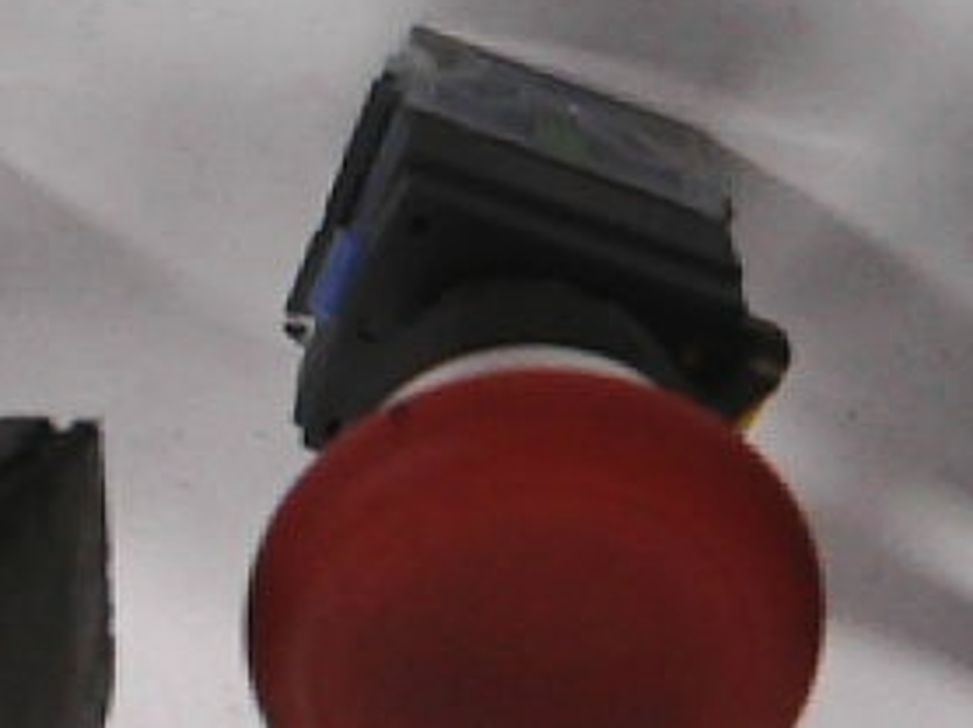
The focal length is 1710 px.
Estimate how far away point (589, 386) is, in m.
0.11
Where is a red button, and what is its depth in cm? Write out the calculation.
Pixel: (540, 589)
Endpoints: (250, 623), (820, 623)
Size in the image = 820 - 250 = 570 px
Actual size: about 3.7 cm
Depth = focal length * actual size / size in the image = 1710 * 3.7 / 570 = 11.1 cm
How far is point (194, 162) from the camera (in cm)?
18.1
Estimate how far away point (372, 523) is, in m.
0.11
